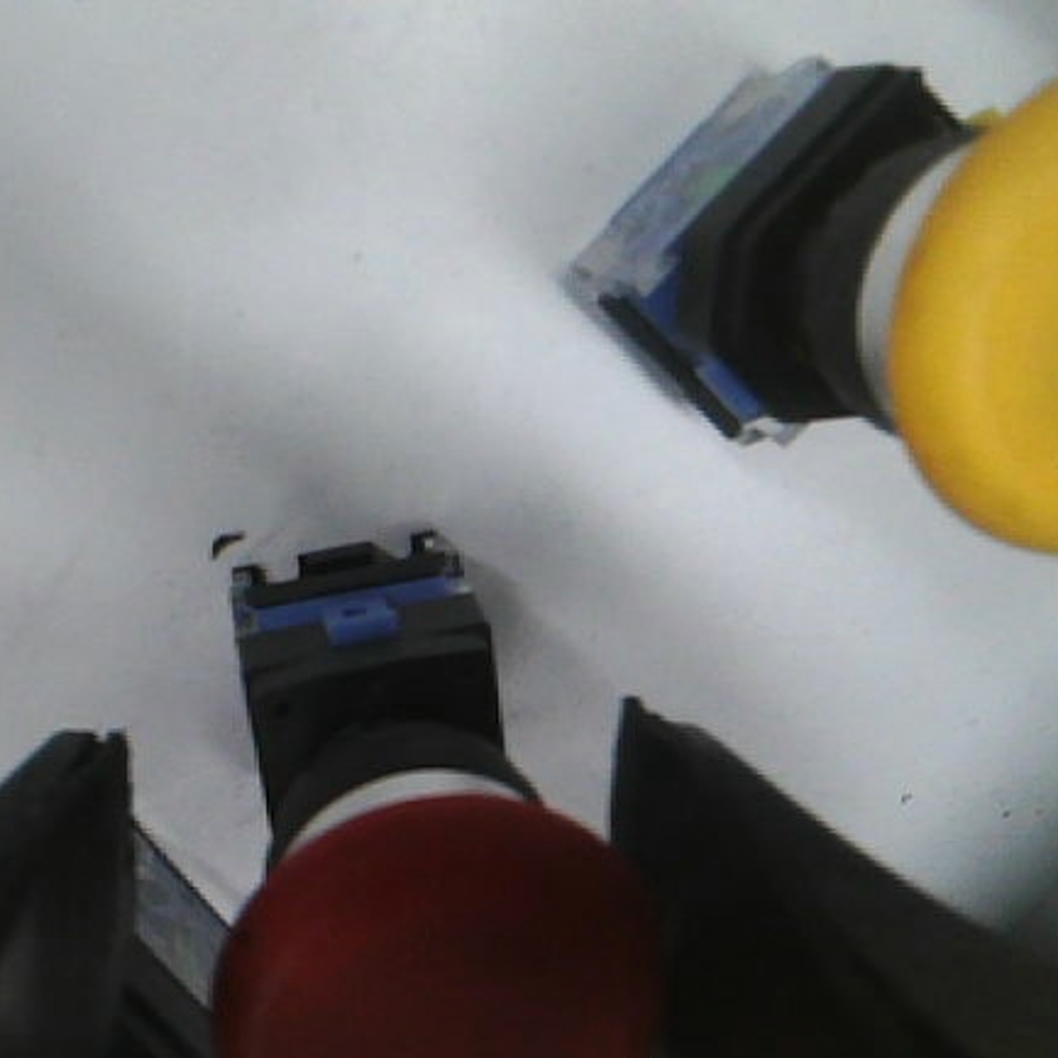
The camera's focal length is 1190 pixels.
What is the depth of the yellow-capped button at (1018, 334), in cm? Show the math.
Actual size ≈ 3.3 cm
Opposite edges: (1018, 108), (1018, 543)
Size in the image = 543 − 108 = 435 px
Depth = focal length × actual size ÷ size in the image = 1190 × 3.3 ÷ 435 = 9.0 cm
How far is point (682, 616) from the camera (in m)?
0.178
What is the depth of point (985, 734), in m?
0.192
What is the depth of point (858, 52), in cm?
15.9
